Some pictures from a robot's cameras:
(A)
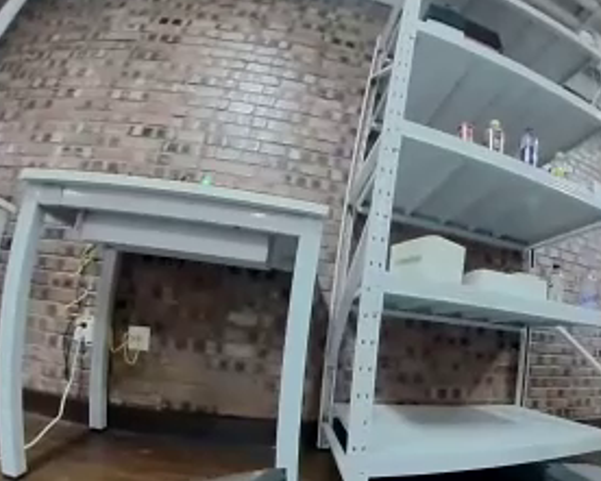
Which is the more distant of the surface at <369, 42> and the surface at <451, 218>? the surface at <369, 42>
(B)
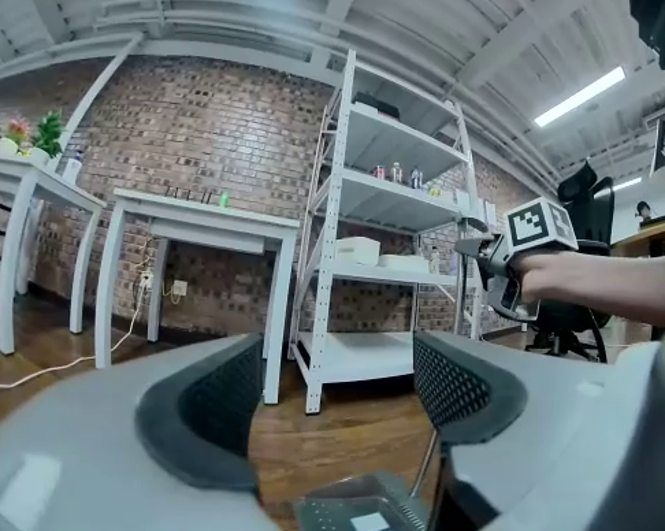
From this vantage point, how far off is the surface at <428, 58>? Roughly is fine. 1.5 metres
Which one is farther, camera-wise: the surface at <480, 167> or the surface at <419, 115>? the surface at <480, 167>
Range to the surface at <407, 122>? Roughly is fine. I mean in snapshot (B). 1.4 metres
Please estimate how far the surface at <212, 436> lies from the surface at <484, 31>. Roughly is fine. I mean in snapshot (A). 1.8 metres
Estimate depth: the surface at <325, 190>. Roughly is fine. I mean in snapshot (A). 1.5 metres
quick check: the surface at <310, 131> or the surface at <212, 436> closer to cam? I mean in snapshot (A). the surface at <212, 436>
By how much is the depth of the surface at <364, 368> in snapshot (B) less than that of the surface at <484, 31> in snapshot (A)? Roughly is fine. 0.2 metres
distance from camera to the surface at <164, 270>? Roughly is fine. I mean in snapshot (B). 1.1 metres
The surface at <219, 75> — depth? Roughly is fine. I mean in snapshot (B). 1.2 metres
